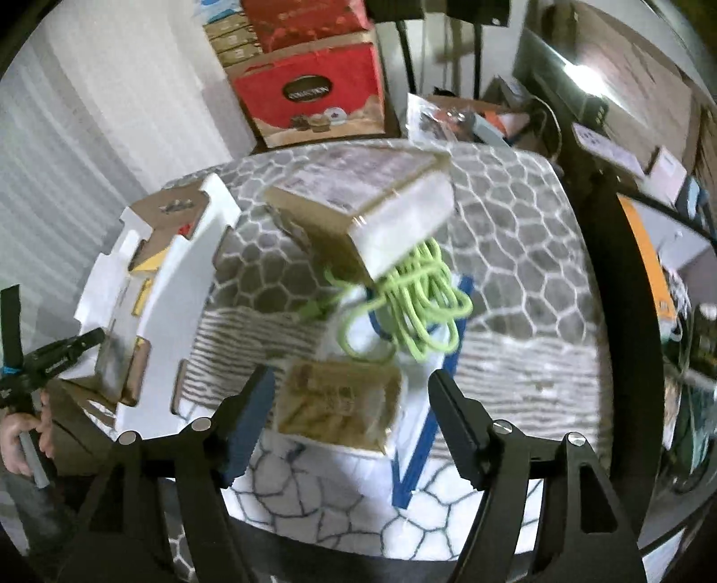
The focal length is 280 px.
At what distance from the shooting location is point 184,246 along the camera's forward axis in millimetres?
202

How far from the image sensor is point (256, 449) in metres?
0.170

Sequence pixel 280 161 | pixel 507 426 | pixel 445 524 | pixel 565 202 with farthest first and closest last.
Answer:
pixel 280 161, pixel 565 202, pixel 445 524, pixel 507 426

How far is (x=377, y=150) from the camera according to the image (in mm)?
198

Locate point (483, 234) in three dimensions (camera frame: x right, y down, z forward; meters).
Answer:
(0.115, -0.055, 0.219)

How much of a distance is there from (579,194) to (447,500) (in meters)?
0.505

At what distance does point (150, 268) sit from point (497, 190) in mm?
409

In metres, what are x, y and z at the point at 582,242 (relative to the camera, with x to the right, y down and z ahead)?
(0.225, -0.054, 0.196)

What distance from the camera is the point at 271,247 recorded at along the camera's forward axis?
253mm

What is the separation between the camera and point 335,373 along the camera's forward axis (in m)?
0.165

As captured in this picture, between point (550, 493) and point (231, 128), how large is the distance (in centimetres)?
84.1

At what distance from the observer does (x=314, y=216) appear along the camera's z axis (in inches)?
6.46

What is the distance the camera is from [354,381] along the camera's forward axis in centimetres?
15.8

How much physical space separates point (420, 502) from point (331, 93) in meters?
0.707

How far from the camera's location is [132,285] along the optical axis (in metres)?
0.274

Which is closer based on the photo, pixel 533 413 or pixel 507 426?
pixel 507 426

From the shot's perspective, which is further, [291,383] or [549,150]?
[549,150]

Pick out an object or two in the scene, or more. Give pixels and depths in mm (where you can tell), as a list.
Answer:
- green coiled cable (412, 305)
- grey honeycomb-patterned cloth (516, 233): 214 mm
- cardboard box (157, 287): 177 mm
- red gift bag (314, 94): 507 mm
- flat brown-and-white box (363, 215): 142 mm
